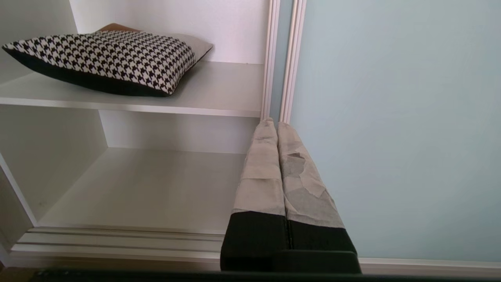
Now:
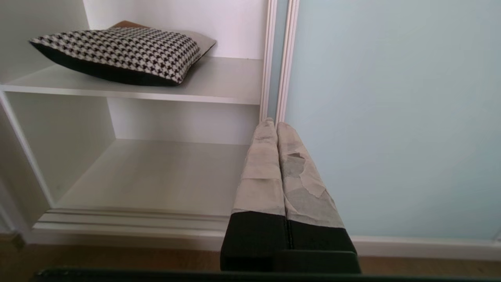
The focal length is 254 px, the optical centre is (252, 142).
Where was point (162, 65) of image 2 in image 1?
[151, 73]
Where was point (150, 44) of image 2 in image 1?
[138, 50]
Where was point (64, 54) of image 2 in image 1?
[42, 61]
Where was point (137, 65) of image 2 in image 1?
[123, 73]
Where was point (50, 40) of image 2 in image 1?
[26, 46]
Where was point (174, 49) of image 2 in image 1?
[165, 55]
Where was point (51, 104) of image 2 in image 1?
[33, 115]
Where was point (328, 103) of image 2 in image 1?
[338, 116]
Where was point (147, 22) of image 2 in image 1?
[139, 24]
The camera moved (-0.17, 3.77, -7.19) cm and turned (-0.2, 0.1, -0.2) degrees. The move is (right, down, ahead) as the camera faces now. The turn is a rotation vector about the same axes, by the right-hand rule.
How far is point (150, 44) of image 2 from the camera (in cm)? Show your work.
Same point in image 1: (138, 50)
Lens distortion: small
Corrected for the turn = (138, 50) rotated by (0.2, -0.1, 0.2) degrees = (138, 49)
Shift in x = 138 − 150 = -12 px
Pixels from centre = 138 − 252 = -114 px
Depth = (focal length × move right − pixels from centre × move ahead) / shift = (254 × (-0.17) − (-114) × (-7.19)) / (-12) = (-43.18 − 819.66) / (-12) = -862.84 / (-12) = 71.9 cm
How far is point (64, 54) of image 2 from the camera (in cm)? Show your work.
Same point in image 1: (42, 61)
Lens distortion: small
Corrected for the turn = (42, 61) rotated by (0.2, -0.1, 0.2) degrees = (41, 59)
Shift in x = 41 − 64 = -23 px
Pixels from centre = 41 − 252 = -211 px
Depth = (focal length × move right − pixels from centre × move ahead) / shift = (254 × (-0.17) − (-211) × (-7.19)) / (-23) = (-43.18 − 1517.09) / (-23) = -1560.27 / (-23) = 67.8 cm
